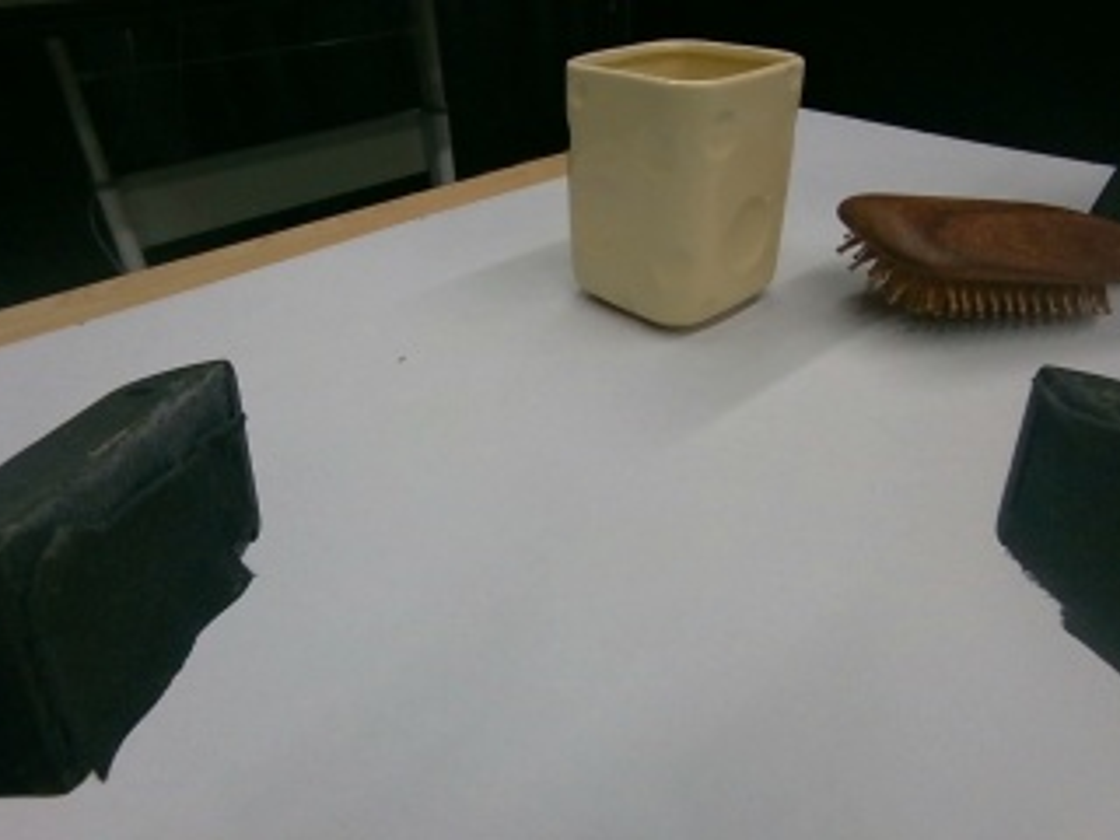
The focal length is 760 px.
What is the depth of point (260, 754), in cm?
18.1
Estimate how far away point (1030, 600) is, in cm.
21.7
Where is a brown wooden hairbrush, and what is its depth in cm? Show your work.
Position in the image: (988, 239)
Endpoints: (1064, 316), (1070, 211)
Size in pixels = √((1070 − 1064)² + (316 − 211)²) = 105 px
True size ≈ 4.7 cm
Depth = focal length × true size / size in pixels = 760 × 4.7 / 105 = 34.0 cm
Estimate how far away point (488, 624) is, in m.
0.213
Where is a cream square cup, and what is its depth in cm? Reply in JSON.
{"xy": [684, 173], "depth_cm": 30.2}
